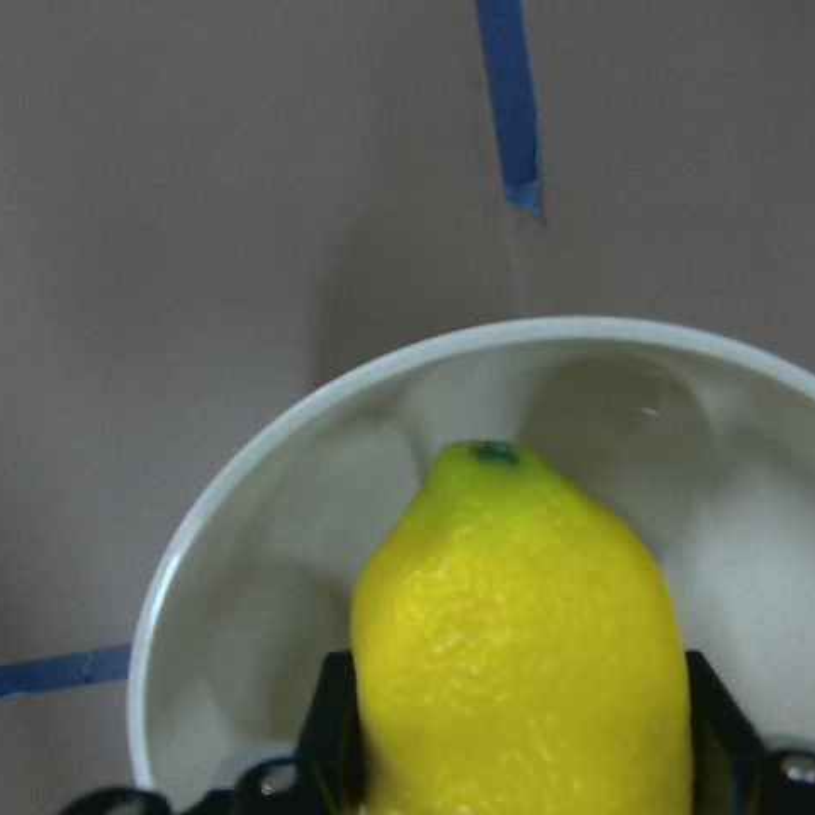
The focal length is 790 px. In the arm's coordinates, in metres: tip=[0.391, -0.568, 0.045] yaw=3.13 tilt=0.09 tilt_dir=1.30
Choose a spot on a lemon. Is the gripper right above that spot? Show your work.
Lemon: pixel (522, 646)
Spot straight below the gripper: (503, 587)
Gap right in the image ≈ 0.001 m
Gap up in the image ≈ 0.026 m (measured in the arm's xy plane; from this camera angle, the point appears below the landing spot)
Image right, in the arm's axes = (cos(yaw), sin(yaw)) = (cos(3.13), sin(3.13)) = (-1.000, 0.012)
Image up, in the arm's axes = (-sin(yaw), cos(yaw)) = (-0.012, -1.000)
Move = gap right · image right + gap up · image up = 0.001 · (-1.000, 0.012) + 0.026 · (-0.012, -1.000) = (-0.001, -0.026) m
Goal = tip + move = (0.391, -0.568) + (-0.001, -0.026) = (0.390, -0.594) m
Length of the move = √((-0.001)² + (-0.026)²) = 0.026 m
Lined up (within 0.02 m)? 0.026 ≥ 0.02, so no
